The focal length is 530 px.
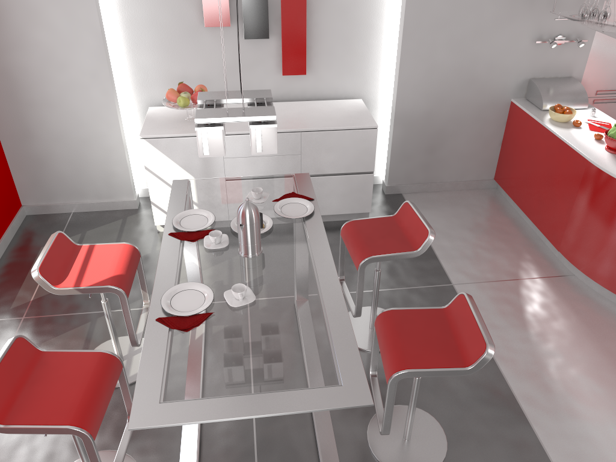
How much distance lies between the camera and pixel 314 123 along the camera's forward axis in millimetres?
4161

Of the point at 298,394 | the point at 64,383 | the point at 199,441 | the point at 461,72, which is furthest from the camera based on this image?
the point at 461,72

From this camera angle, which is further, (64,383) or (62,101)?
(62,101)

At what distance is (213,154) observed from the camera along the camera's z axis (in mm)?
2032

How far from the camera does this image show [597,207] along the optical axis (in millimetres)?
3636

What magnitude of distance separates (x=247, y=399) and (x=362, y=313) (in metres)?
1.91

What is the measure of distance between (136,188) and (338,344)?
3.44 m

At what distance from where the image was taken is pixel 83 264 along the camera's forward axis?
9.34 ft

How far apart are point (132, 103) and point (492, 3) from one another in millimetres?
3033

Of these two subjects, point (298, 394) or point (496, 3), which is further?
point (496, 3)

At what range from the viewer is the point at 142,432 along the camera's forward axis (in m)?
2.84

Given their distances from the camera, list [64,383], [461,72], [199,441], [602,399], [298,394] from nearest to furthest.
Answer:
1. [298,394]
2. [64,383]
3. [199,441]
4. [602,399]
5. [461,72]

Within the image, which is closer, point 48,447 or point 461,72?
point 48,447

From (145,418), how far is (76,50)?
3.23 metres

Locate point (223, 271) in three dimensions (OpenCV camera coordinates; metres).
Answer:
(-0.38, 0.18, 2.38)

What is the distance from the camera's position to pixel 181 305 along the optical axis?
218cm

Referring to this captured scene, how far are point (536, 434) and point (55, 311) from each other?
10.1ft

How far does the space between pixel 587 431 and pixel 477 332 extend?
1141 mm

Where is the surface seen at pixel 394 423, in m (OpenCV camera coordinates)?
(0.47, 1.04, 2.88)

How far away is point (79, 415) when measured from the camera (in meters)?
2.05

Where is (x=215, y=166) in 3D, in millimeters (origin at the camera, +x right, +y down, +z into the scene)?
(-717, -498, 4143)

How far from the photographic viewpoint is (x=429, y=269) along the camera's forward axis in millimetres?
4042

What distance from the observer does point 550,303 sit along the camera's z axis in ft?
12.2
